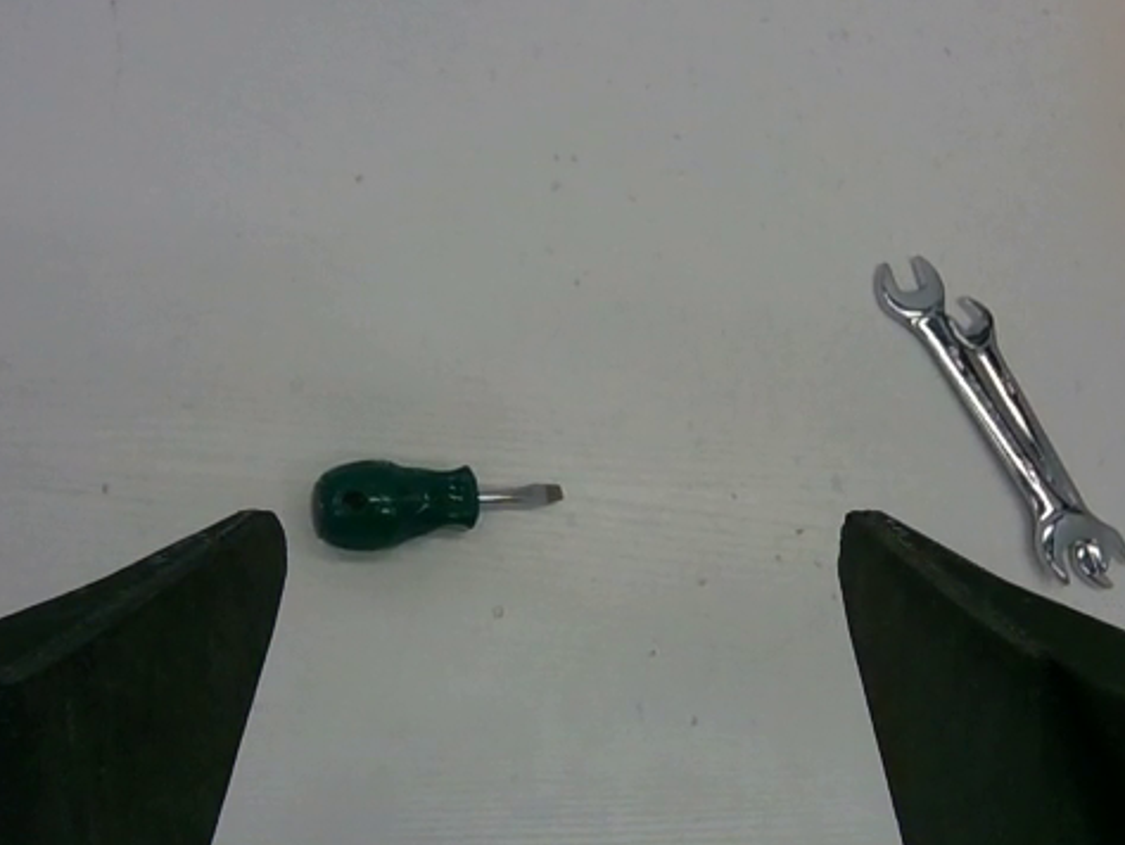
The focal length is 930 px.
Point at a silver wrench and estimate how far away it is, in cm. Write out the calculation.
Pixel: (1066, 528)
Edge pixels: (886, 265), (1105, 586)
Apparent span = √((1105 - 886)² + (586 - 265)²) = 389 px
Physical span ≈ 17.9 cm
Depth = focal length · physical span / apparent span = 930 · 17.9 / 389 = 42.8 cm
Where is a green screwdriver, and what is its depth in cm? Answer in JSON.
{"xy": [376, 504], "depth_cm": 32.9}
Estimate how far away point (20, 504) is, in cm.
32.9
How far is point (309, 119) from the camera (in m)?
0.385
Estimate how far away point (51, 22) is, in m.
0.368
